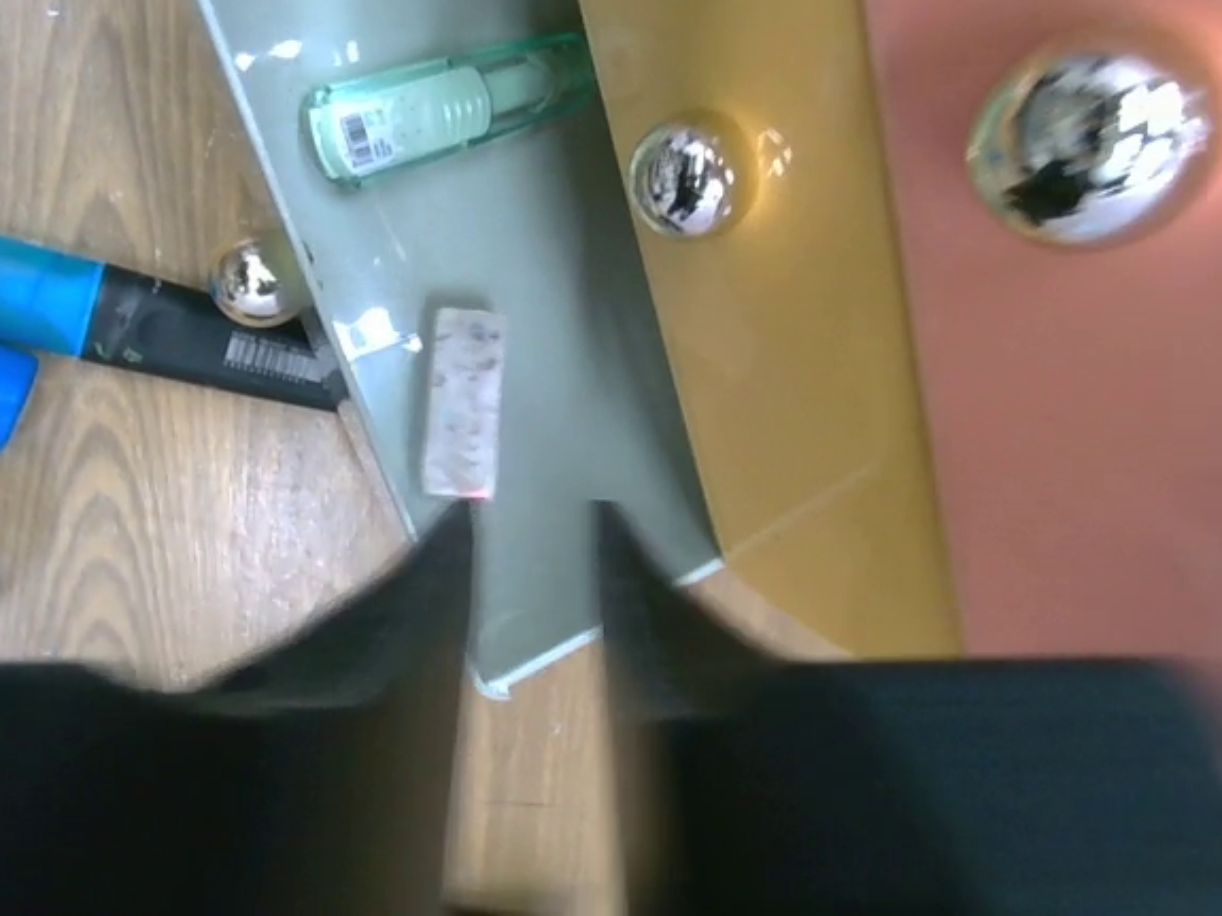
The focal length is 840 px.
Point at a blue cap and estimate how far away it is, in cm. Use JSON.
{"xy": [20, 294], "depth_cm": 21.2}
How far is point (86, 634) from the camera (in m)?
0.250
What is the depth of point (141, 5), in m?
0.223
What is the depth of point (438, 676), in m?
0.103
